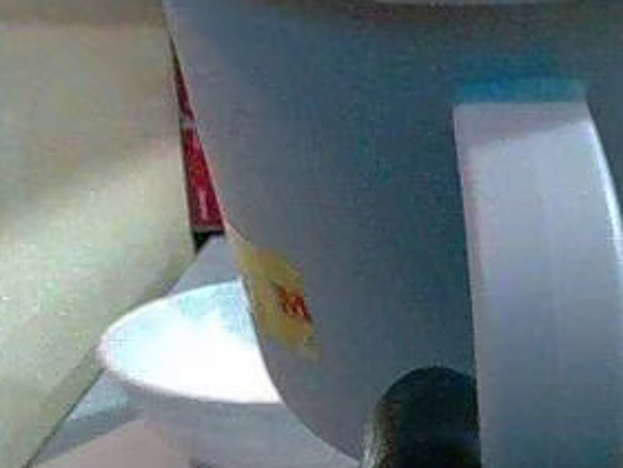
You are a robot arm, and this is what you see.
I'd like the distance from the camera to point <7, 260>. Use centimeters. No need to be exact.
approximately 46 cm
Compare the depth of point <451, 120> and point <495, 351>. Which is farther?
point <451, 120>
please estimate depth for point <413, 451>
Use centimeters. No need to be exact.
approximately 7 cm
Determine whether point <264, 462> is positioned farther from the camera than point <486, 171>. True or false?
true
